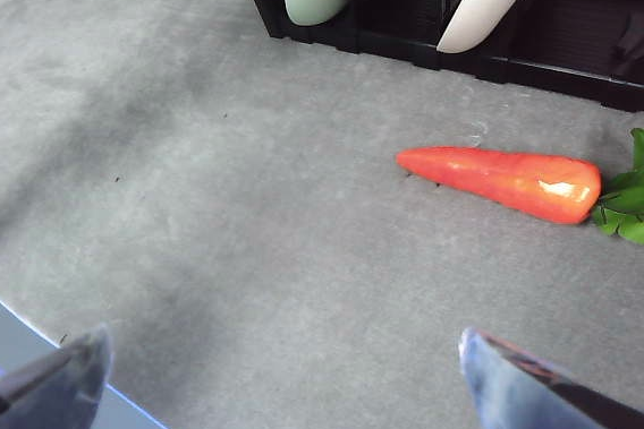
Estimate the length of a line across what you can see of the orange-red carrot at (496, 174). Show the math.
Actual size ≈ 13.5 cm
Endpoints: (400, 153), (598, 197)
Size in pixels = √((598 − 400)² + (197 − 153)²) = 203 px
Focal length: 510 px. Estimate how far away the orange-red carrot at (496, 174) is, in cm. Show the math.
Distance from the camera = focal length × actual size ÷ size in pixels = 510 × 13.5 ÷ 203 = 33.9 cm
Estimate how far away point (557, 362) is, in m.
0.310
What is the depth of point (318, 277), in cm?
38.2
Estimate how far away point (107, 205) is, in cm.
47.9
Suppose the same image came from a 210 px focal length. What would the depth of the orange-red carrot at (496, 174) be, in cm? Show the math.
Distance from the camera = focal length × actual size ÷ size in pixels = 210 × 13.5 ÷ 203 = 14.0 cm
